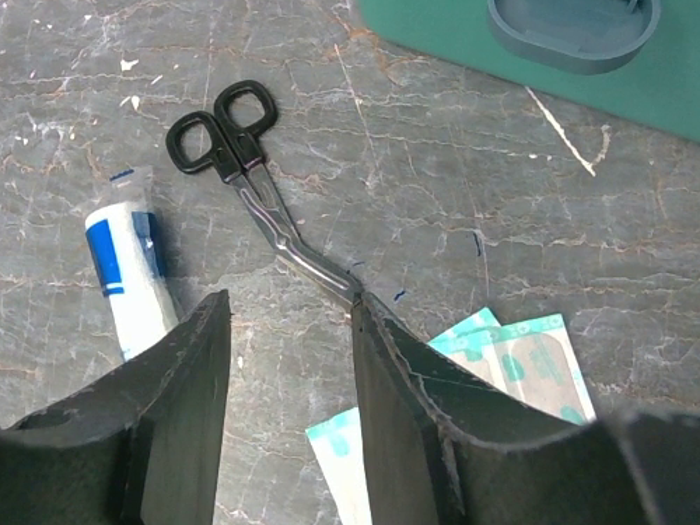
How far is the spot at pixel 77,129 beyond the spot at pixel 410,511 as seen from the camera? 0.257m
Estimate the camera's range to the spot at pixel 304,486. 0.278m
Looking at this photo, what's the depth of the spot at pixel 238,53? 0.324m
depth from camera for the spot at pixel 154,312 0.274m
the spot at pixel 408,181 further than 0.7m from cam no
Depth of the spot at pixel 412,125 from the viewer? 0.302m
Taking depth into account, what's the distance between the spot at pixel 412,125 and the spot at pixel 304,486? 0.179m
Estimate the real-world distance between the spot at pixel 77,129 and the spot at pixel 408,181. 0.191m
